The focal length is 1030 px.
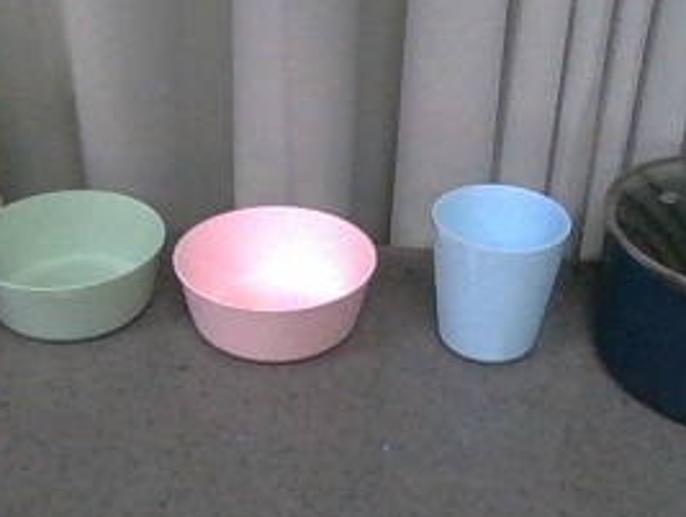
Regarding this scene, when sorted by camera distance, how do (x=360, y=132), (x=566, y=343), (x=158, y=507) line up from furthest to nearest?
1. (x=360, y=132)
2. (x=566, y=343)
3. (x=158, y=507)

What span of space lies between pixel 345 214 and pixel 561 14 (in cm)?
20.0

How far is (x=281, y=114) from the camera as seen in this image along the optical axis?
2.118ft

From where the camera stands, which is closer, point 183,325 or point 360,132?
point 183,325

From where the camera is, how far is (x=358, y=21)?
633 mm

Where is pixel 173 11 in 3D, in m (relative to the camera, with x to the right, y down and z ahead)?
(-0.108, -0.156, 0.644)

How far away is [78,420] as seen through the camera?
0.529m

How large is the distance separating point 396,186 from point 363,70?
81 millimetres

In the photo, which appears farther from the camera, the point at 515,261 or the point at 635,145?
the point at 635,145

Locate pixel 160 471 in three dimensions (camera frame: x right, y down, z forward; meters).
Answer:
(-0.090, 0.105, 0.499)

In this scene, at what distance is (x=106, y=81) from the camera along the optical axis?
64.9cm

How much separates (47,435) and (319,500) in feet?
0.478

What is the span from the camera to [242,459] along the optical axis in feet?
1.669

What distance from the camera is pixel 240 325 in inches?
22.05

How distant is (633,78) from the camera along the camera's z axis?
0.609 metres

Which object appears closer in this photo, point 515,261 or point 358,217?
point 515,261

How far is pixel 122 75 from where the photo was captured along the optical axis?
2.131 feet

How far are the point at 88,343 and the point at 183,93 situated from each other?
0.188 metres

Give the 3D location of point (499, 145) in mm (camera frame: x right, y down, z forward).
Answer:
(98, -71, 648)

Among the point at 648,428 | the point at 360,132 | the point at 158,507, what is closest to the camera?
the point at 158,507

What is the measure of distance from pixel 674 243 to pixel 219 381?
253mm

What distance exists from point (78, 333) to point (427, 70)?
0.848ft

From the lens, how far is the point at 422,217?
2.224 ft
